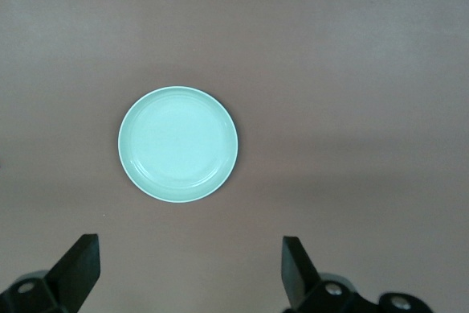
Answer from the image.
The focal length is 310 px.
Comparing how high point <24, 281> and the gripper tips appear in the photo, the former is lower.
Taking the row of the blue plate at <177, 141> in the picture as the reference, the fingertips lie below it.
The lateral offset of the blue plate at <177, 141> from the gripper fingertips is 0.049m left.
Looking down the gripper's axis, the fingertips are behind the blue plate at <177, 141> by 0.374m.
